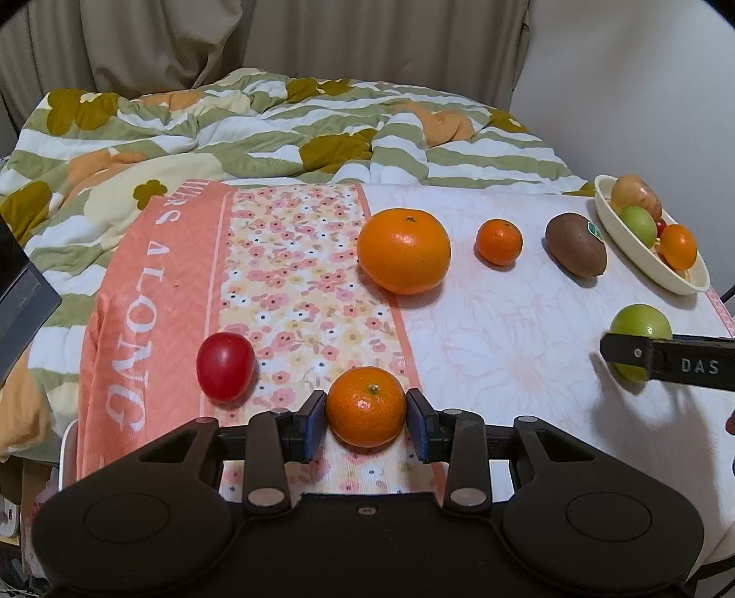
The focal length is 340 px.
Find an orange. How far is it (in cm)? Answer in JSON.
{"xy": [404, 252], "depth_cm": 18.8}
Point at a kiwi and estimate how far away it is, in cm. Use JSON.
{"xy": [575, 244], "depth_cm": 23.6}
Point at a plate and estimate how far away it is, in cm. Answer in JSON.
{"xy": [647, 258], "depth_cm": 25.6}
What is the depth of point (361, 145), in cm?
63.4
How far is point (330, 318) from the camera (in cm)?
19.9
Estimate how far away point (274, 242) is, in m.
0.230
